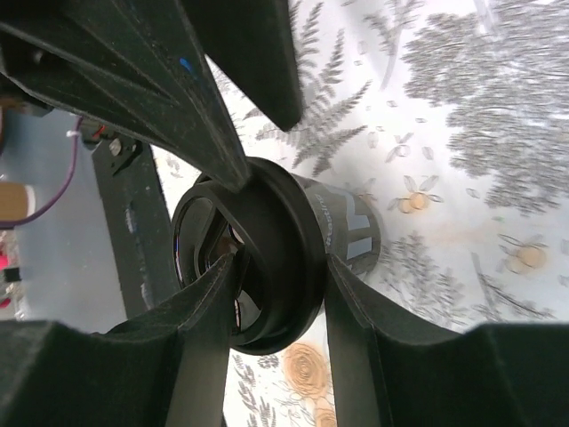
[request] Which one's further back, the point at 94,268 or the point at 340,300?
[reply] The point at 94,268.
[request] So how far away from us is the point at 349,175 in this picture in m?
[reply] 0.229 m.
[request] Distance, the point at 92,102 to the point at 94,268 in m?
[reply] 0.419 m.
